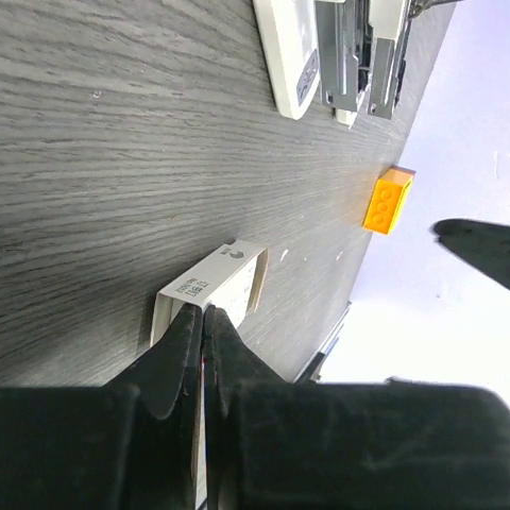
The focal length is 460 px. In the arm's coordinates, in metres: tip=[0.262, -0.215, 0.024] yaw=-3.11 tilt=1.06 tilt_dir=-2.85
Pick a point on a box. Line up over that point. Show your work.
Box: pixel (222, 282)
Going straight down, the gripper lands at: (161, 297)
Gap right in the picture ≈ 0.013 m
Gap up in the picture ≈ 0.005 m
Picture right, in the arm's axes = (cos(yaw), sin(yaw)) = (cos(-3.11), sin(-3.11)) = (-1.000, -0.032)
Picture up, in the arm's axes = (-sin(yaw), cos(yaw)) = (0.032, -1.000)
Move = gap right * picture right + gap up * picture up = 0.013 * (-1.000, -0.032) + 0.005 * (0.032, -1.000) = (-0.013, -0.005) m
Target = tip + move = (0.262, -0.215) + (-0.013, -0.005) = (0.249, -0.220) m
Length of the move = sqrt((-0.013)^2 + (-0.005)^2) = 0.014 m
Lined up to begin with (within 0.02 m)? 0.014 < 0.02, so yes
